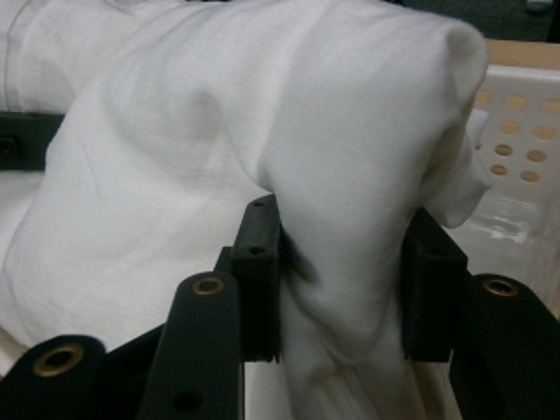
Q1. i need the depth for the surface at (x=443, y=39)
A1. The surface at (x=443, y=39) appears at a camera distance of 6 centimeters.

Q2. i need the depth for the surface at (x=368, y=205)
A2. The surface at (x=368, y=205) appears at a camera distance of 7 centimeters.

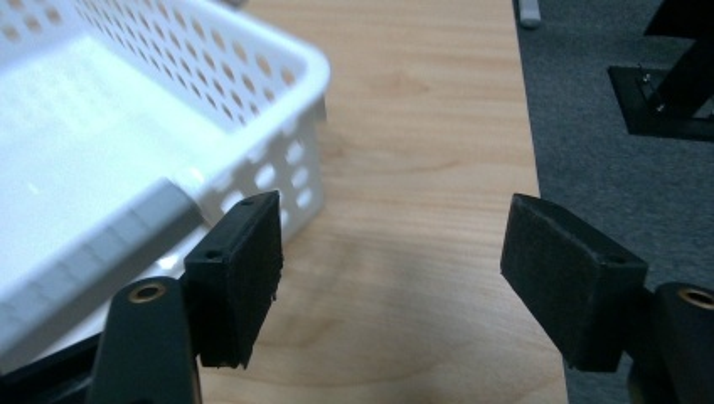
Q3. i need the depth for the surface at (x=206, y=123)
A3. The surface at (x=206, y=123) appears at a camera distance of 23 centimeters.

Q4. i need the depth for the surface at (x=595, y=106)
A4. The surface at (x=595, y=106) appears at a camera distance of 111 centimeters.

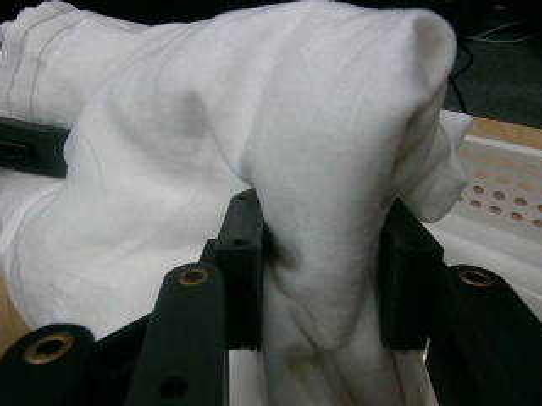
Q5. i need the depth for the surface at (x=525, y=71)
A5. The surface at (x=525, y=71) appears at a camera distance of 146 centimeters.

Q6. i need the depth for the surface at (x=478, y=53)
A6. The surface at (x=478, y=53) appears at a camera distance of 164 centimeters.

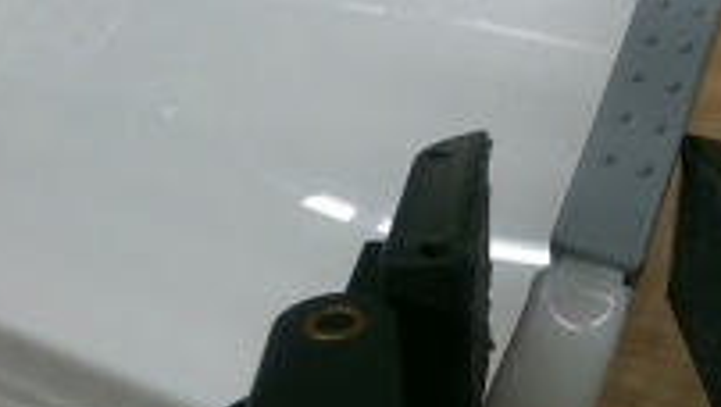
Q7. i need the depth for the surface at (x=308, y=73)
A7. The surface at (x=308, y=73) appears at a camera distance of 22 centimeters.

Q8. i need the depth for the surface at (x=515, y=405)
A8. The surface at (x=515, y=405) appears at a camera distance of 9 centimeters.

